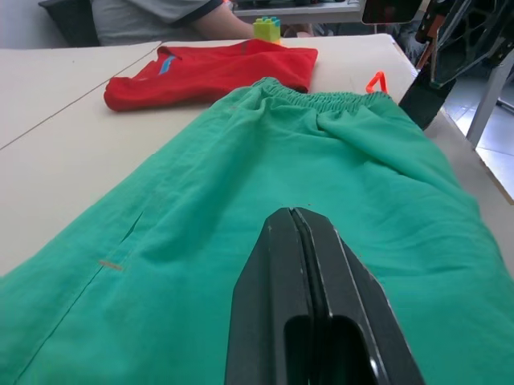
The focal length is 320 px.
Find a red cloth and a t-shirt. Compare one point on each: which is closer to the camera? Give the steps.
Red cloth: pixel (207, 67), depth ≈ 37.4 cm
T-shirt: pixel (124, 22), depth ≈ 80.6 cm
Depths: 37.4 < 80.6
Answer: red cloth
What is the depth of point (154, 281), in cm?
10.4
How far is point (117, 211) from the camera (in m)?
0.14
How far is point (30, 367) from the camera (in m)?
0.09
